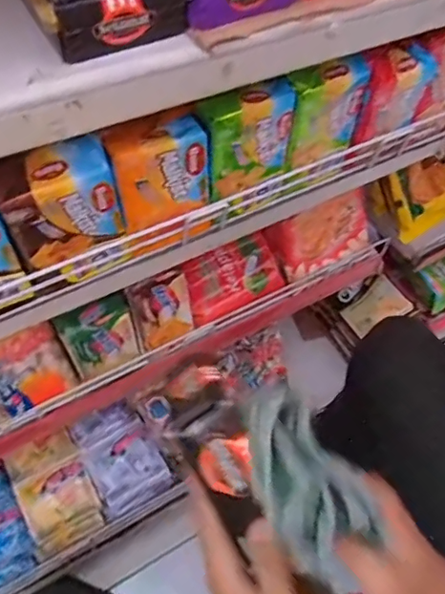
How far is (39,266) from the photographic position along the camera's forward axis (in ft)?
1.426

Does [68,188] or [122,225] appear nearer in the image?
[68,188]

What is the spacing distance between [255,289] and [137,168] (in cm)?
33.7

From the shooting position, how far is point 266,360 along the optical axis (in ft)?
3.029

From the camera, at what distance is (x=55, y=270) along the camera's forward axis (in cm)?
44.8

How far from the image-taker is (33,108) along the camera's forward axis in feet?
0.996

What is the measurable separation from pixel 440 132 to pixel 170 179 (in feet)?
1.109

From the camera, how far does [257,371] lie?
0.911 meters

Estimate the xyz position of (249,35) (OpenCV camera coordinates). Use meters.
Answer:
(0.018, -0.174, 0.345)

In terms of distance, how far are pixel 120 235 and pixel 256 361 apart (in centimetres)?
50.8

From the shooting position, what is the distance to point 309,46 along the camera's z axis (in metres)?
0.364

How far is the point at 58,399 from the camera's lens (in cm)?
64.7

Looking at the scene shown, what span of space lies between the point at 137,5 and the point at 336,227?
49.1 centimetres

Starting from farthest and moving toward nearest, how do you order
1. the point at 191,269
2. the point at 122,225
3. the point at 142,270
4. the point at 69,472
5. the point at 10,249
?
the point at 69,472 > the point at 191,269 > the point at 142,270 > the point at 122,225 > the point at 10,249

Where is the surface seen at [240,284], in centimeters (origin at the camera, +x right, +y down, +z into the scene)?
(2.4, -1.9, 71.8)

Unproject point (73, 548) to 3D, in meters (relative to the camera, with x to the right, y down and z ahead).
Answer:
(-0.223, 0.375, 0.836)

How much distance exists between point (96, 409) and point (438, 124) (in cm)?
62.0

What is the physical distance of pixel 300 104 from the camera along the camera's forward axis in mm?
440

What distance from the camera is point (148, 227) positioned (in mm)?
464

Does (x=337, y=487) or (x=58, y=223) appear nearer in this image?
(x=337, y=487)

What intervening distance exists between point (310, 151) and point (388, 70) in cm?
9.8

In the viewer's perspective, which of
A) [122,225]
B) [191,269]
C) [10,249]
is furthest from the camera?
[191,269]

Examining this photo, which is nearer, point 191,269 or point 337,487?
point 337,487
